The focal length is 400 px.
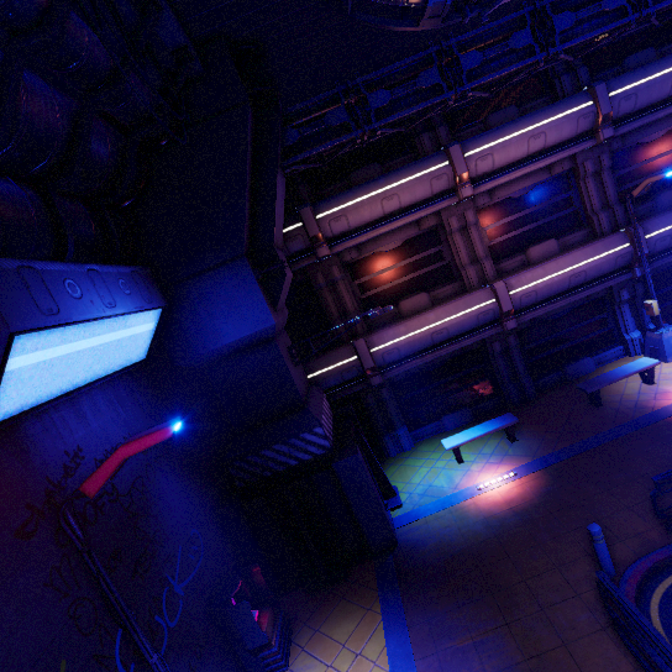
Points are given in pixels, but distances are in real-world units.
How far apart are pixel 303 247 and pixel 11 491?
9.72m

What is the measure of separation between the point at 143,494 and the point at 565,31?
47.9 feet

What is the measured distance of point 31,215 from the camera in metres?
6.53

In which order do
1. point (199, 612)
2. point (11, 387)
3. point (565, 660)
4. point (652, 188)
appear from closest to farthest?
point (11, 387) < point (565, 660) < point (199, 612) < point (652, 188)

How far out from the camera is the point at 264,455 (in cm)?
1030

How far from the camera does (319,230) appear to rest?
12.7 metres

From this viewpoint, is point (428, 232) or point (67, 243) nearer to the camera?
point (67, 243)

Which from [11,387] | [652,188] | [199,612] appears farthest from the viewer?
[652,188]

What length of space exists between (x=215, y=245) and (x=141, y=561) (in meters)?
6.58

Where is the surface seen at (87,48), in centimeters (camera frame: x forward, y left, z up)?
(603, 358, 415)

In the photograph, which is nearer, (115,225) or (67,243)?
(67,243)

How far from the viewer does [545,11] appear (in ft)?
32.4

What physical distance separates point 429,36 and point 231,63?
711 centimetres

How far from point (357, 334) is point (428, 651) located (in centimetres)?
910

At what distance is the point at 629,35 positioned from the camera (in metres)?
13.1

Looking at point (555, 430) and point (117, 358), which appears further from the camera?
point (555, 430)

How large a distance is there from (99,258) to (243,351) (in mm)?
3699

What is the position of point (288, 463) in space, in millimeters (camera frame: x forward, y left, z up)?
(10336, 1218, -3356)

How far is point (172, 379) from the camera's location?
1068 cm

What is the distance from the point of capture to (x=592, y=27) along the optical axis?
9.98 m

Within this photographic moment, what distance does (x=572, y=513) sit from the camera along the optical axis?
8.70m

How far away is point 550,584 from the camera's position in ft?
24.0

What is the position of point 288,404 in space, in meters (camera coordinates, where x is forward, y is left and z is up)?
(10.52, 1.23, -1.83)
